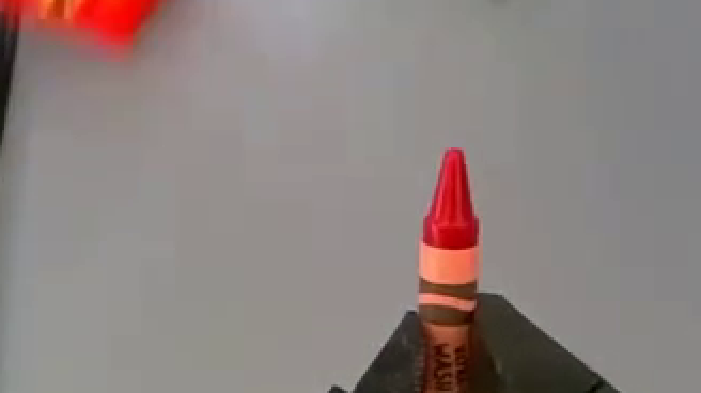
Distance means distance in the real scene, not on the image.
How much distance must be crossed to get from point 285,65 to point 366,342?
182 mm

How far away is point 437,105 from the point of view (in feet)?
1.151

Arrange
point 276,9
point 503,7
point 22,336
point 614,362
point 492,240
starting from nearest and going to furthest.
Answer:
point 614,362 < point 492,240 < point 503,7 < point 22,336 < point 276,9

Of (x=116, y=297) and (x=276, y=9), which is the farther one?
(x=276, y=9)

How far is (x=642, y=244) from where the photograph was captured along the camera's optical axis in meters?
0.277

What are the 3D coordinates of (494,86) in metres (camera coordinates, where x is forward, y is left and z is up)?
(0.342, -0.071, 0.054)

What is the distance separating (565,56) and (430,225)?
0.266 meters

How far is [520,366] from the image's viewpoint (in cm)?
7.9

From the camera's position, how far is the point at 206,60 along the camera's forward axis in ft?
1.444

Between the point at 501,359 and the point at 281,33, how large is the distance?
0.368m

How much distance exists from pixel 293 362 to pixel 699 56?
22.8cm

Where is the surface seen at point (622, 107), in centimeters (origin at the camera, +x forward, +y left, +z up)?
(30.9, -12.2, 3.9)

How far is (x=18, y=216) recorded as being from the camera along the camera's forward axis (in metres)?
0.445

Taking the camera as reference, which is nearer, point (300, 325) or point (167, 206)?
point (300, 325)

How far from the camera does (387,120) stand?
1.179 ft

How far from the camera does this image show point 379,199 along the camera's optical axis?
339 millimetres

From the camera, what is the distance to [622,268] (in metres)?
0.276
